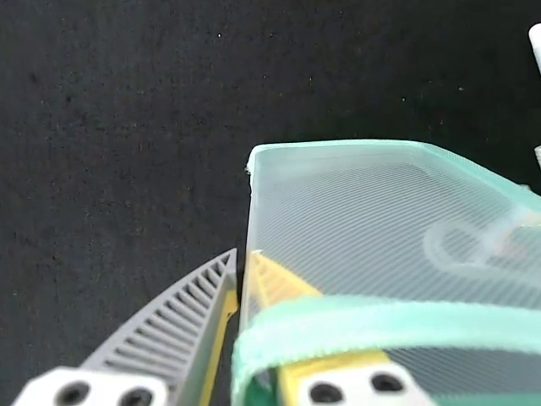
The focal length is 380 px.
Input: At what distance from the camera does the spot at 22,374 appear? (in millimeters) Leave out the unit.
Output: 286
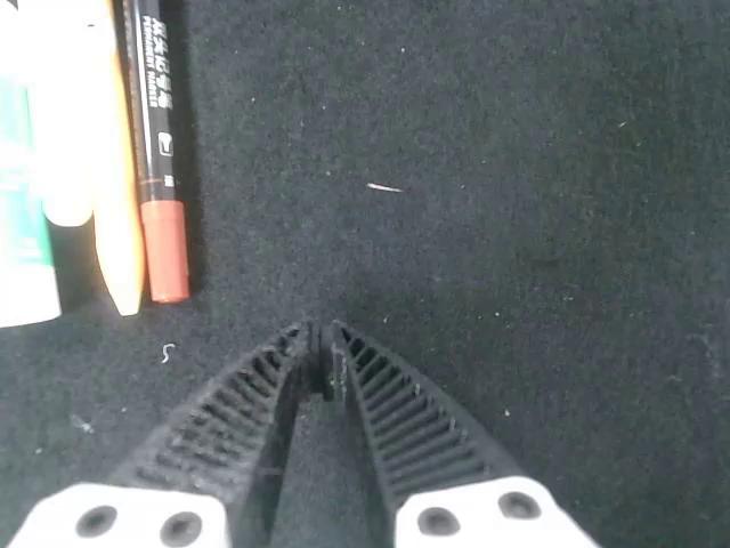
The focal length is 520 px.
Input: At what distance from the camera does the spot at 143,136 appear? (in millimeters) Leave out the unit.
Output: 137
